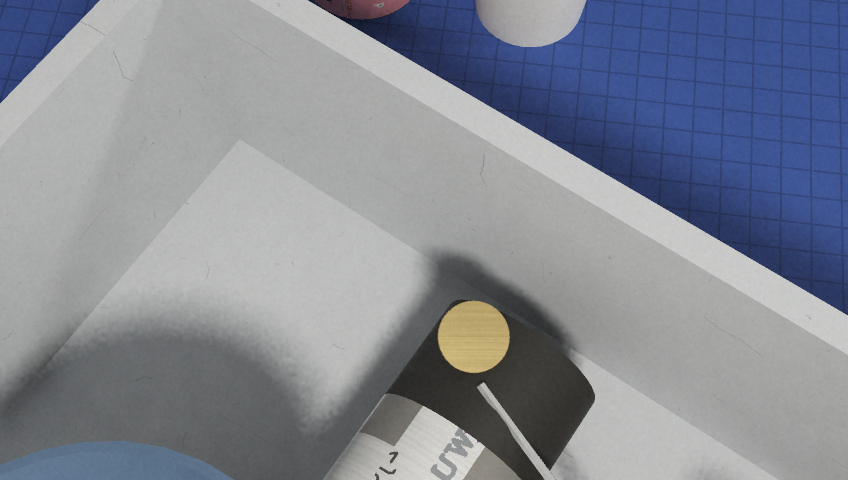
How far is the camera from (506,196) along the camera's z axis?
0.344 metres

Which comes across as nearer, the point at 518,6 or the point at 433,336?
the point at 433,336

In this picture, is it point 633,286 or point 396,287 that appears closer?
point 633,286

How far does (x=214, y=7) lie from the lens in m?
0.363

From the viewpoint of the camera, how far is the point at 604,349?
0.398 metres

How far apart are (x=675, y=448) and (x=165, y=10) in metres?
0.234

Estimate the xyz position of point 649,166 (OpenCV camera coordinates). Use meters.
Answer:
(0.092, -0.030, 0.452)

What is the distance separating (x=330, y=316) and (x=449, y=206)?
76mm

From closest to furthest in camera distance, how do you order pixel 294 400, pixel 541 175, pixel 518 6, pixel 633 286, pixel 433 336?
1. pixel 541 175
2. pixel 633 286
3. pixel 433 336
4. pixel 294 400
5. pixel 518 6

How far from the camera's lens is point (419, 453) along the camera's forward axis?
1.125ft

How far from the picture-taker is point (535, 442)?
0.353 m

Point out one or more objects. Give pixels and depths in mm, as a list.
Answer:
- coin [473, 336]: 352 mm

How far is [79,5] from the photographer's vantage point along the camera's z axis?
487 millimetres

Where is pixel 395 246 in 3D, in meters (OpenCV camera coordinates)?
(-0.011, 0.003, 0.436)

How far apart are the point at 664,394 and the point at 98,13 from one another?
9.10 inches

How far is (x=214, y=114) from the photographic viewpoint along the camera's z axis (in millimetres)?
425

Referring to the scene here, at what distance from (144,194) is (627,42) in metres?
0.212

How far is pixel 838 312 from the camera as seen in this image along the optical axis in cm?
29.9
